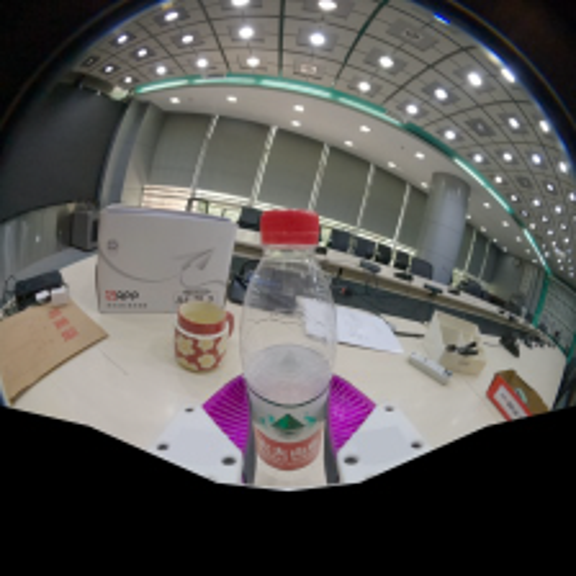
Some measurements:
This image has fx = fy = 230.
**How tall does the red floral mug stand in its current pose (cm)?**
In this pose, the height of the red floral mug is 9 cm.

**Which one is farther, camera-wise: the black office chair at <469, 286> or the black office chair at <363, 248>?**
Checking the black office chair at <469, 286> against the black office chair at <363, 248>, the farther from the camera turns out to be the black office chair at <363, 248>.

